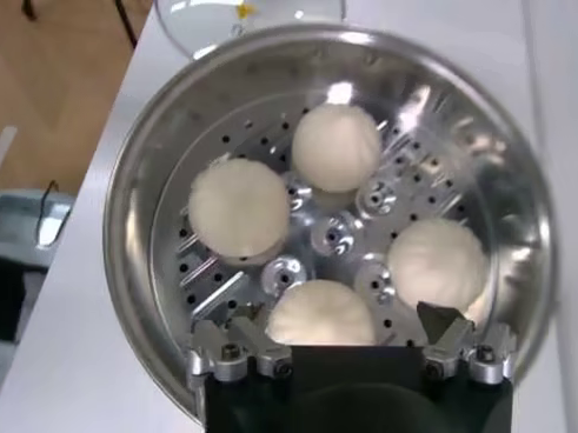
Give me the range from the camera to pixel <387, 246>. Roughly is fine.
The range from the camera to pixel <387, 246> is 12 in.
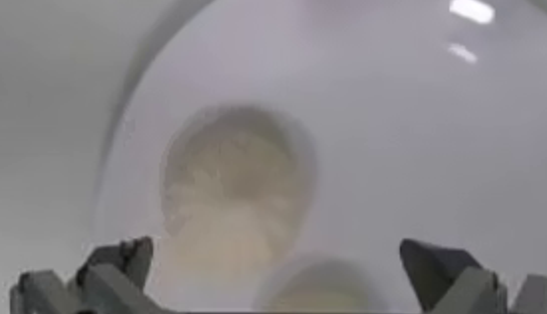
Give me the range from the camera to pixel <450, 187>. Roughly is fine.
The range from the camera to pixel <450, 187> is 16 in.
